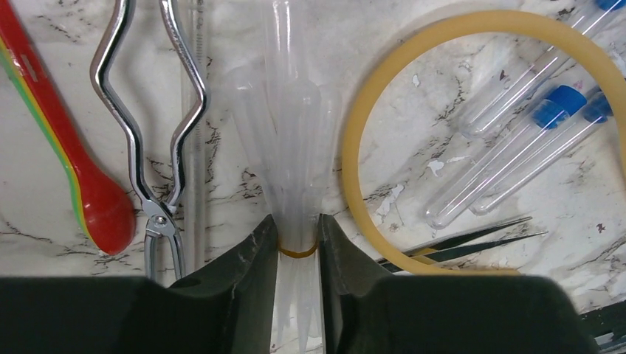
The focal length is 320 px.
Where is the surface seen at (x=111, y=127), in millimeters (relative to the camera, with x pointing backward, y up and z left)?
(-117, 20, 75)

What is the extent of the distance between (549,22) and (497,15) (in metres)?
0.018

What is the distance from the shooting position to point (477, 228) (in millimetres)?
177

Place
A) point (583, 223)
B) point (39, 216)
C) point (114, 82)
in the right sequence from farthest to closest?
point (583, 223)
point (39, 216)
point (114, 82)

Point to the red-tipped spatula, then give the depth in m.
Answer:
(103, 210), 0.122 m

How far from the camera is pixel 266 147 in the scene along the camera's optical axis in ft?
0.429

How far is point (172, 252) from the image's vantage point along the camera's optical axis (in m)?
0.140

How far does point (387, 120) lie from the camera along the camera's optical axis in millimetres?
135

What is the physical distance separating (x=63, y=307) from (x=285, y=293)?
152mm

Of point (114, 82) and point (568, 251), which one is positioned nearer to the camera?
point (114, 82)

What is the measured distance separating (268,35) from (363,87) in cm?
4.0

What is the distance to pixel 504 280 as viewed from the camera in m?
0.034

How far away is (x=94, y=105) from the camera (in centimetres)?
11.2

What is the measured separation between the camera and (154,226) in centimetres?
13.2

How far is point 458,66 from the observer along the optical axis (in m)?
0.128

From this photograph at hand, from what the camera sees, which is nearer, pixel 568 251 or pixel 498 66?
pixel 498 66

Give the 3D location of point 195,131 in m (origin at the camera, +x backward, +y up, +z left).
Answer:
(-0.122, 0.019, 0.046)
